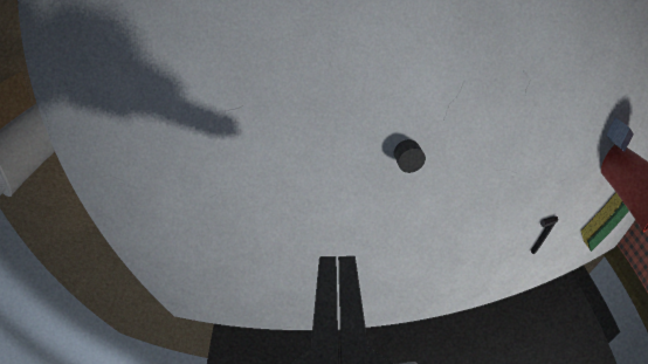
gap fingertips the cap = 80 millimetres
